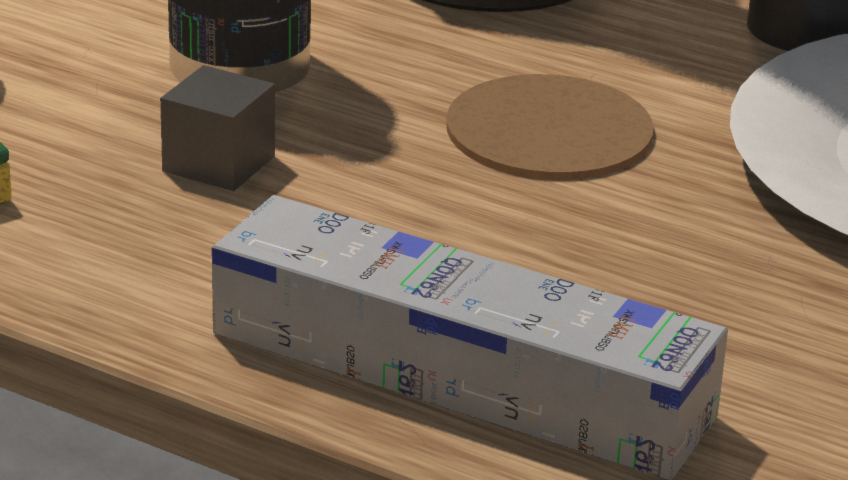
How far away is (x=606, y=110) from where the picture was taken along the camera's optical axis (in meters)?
1.09

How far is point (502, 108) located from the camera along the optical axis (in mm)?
1086

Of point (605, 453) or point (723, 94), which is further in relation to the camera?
point (723, 94)

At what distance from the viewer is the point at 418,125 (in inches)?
42.42

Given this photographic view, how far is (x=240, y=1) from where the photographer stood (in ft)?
3.51

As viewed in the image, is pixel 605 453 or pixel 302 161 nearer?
pixel 605 453

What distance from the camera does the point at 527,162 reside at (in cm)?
104.3

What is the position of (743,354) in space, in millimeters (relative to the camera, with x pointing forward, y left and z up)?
(925, -125, -45)

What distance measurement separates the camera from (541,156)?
3.438 ft

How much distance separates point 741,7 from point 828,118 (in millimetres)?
133

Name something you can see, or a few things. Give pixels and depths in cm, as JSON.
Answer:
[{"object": "box", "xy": [471, 334], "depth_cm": 86.4}]

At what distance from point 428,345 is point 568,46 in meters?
0.31

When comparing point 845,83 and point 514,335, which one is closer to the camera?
point 514,335

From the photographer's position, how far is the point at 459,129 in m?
1.07

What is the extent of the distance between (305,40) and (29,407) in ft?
3.15

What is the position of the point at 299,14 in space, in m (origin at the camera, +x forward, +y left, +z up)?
(1.092, 0.057, 0.104)

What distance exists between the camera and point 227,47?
1.08 meters

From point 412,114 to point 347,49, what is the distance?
72 millimetres
